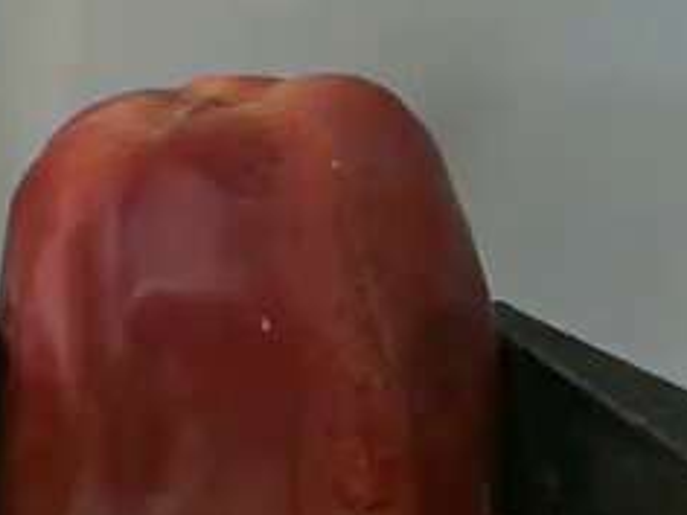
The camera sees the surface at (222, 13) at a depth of 0.13 meters.
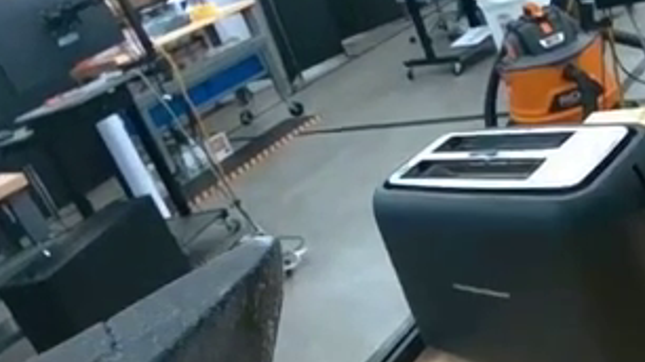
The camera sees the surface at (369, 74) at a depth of 5.42 meters.
